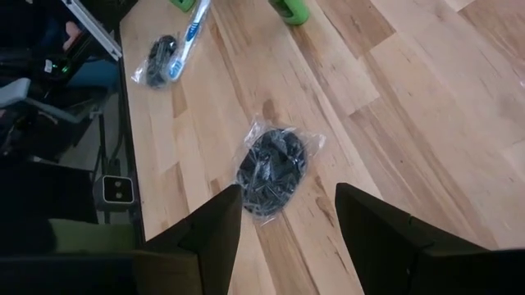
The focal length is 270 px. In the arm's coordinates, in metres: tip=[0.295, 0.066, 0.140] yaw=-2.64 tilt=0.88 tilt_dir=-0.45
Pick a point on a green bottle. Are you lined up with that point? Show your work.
Green bottle: pixel (299, 11)
Going straight down, the gripper lands at: (380, 213)
Offset right in the image ≈ -0.053 m
Offset up in the image ≈ 0.225 m
Image right, in the arm's axes = (cos(yaw), sin(yaw)) = (cos(-2.64), sin(-2.64)) = (-0.877, -0.481)
Image up, in the arm's axes = (-sin(yaw), cos(yaw)) = (0.481, -0.877)
Move = offset right × image right + offset up × image up = -0.053 × (-0.877, -0.481) + 0.225 × (0.481, -0.877) = (0.155, -0.172) m
New position = tip + move = (0.295, 0.066) + (0.155, -0.172) = (0.450, -0.106) m
Distance to move = √(0.155² + (-0.172)²) = 0.232 m
Lined up (within 0.02 m)? 0.232 ≥ 0.02, so no
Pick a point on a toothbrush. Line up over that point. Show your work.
Toothbrush: pixel (177, 62)
Going straight down, the gripper lands at: (380, 213)
Offset right in the image ≈ -0.265 m
Offset up in the image ≈ 0.240 m
Image right, in the arm's axes = (cos(yaw), sin(yaw)) = (cos(-2.64), sin(-2.64)) = (-0.877, -0.481)
Image up, in the arm's axes = (-sin(yaw), cos(yaw)) = (0.481, -0.877)
Move = offset right × image right + offset up × image up = -0.265 × (-0.877, -0.481) + 0.240 × (0.481, -0.877) = (0.348, -0.083) m
New position = tip + move = (0.295, 0.066) + (0.348, -0.083) = (0.643, -0.017) m
Distance to move = √(0.348² + (-0.083)²) = 0.358 m
Lined up before the move (within 0.02 m)? 0.358 ≥ 0.02, so no
